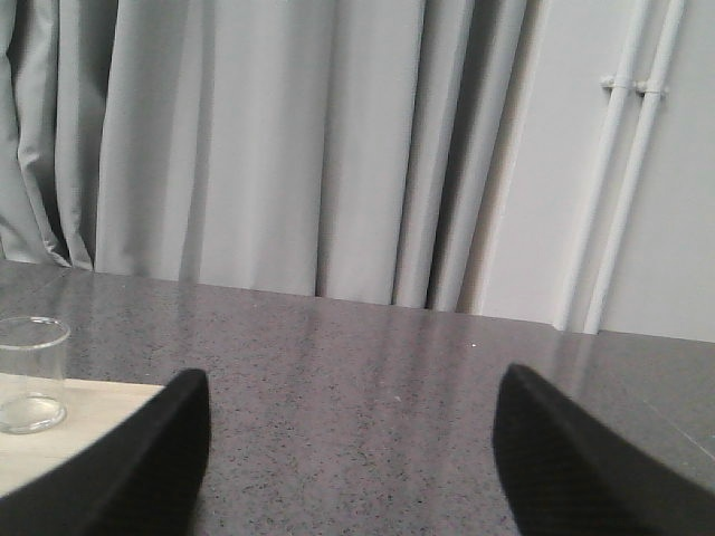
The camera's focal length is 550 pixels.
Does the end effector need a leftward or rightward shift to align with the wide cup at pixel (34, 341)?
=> Left
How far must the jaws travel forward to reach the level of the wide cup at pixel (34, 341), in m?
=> ~0.220 m
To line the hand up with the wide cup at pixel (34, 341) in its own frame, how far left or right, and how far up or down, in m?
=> Left by 0.209 m and down by 0.106 m
